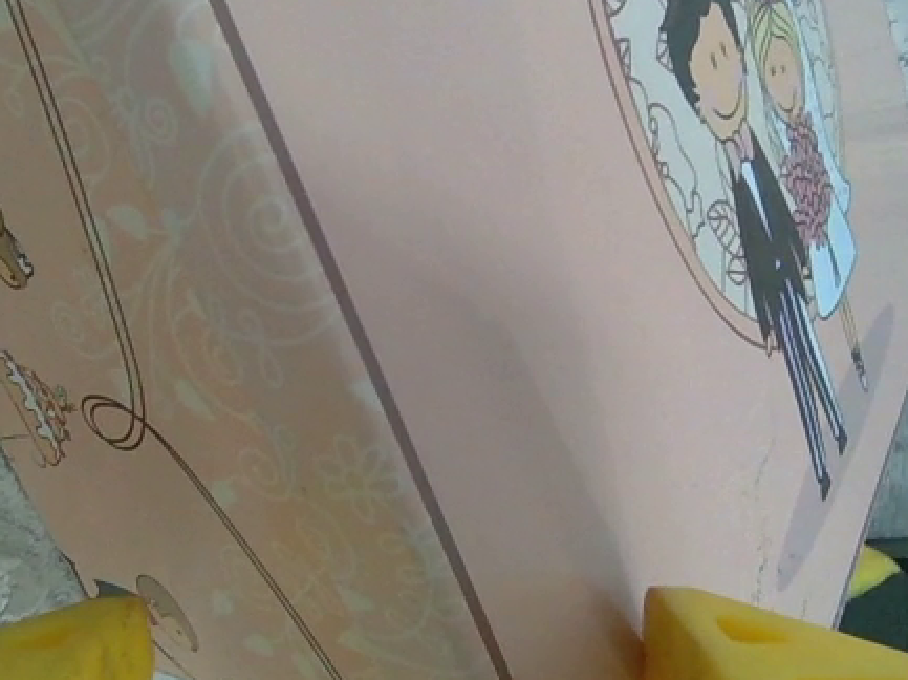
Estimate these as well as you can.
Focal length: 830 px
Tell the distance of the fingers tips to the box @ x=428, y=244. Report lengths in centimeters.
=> 5
